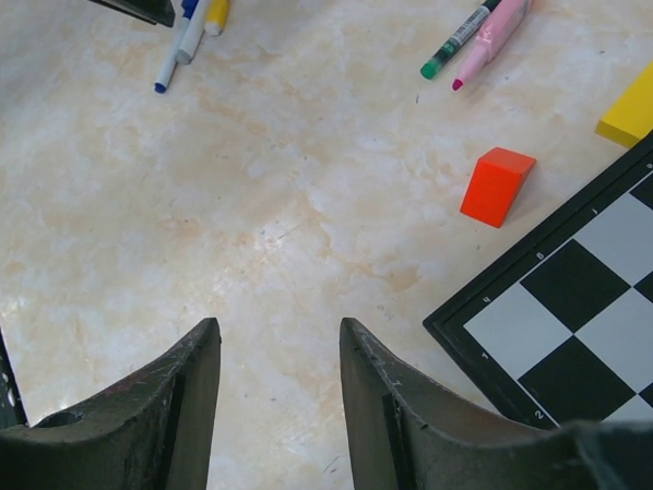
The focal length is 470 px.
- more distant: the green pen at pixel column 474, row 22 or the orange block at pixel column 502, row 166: The green pen.
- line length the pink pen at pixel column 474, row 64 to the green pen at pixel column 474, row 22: 1.6 inches.
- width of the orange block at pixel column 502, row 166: 1.1 inches.
